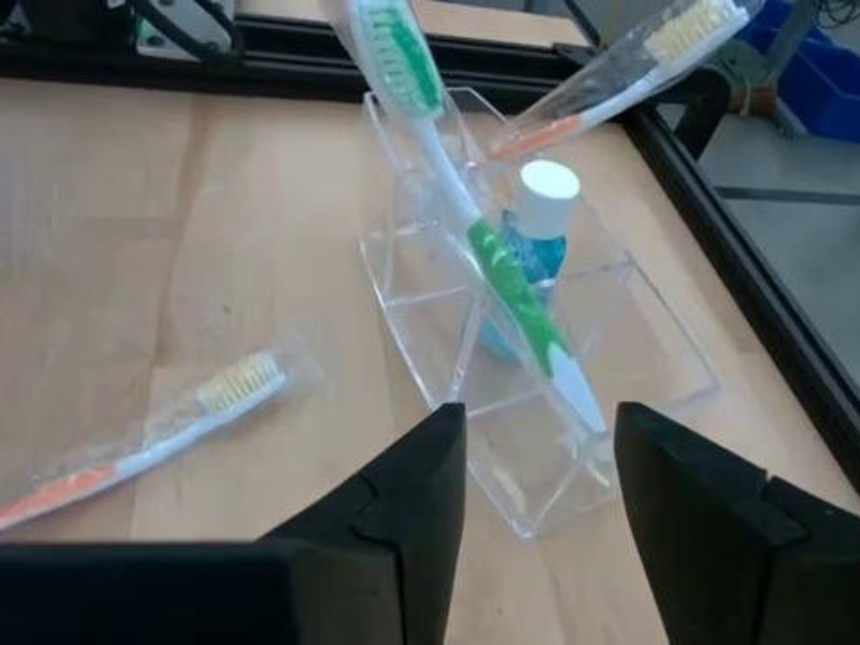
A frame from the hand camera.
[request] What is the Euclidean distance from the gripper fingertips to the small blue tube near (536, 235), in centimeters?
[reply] The fingertips are 12 centimeters from the small blue tube near (536, 235).
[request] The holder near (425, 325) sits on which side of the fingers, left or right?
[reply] Left for the holder near (425, 325).
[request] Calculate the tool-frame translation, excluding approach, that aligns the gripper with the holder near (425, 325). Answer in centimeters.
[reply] To center the holder near (425, 325) on the tool axis, the gripper moves 4 centimeters to the left and 4 centimeters down.
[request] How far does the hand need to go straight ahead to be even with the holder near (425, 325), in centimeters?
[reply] 16 centimeters or so.
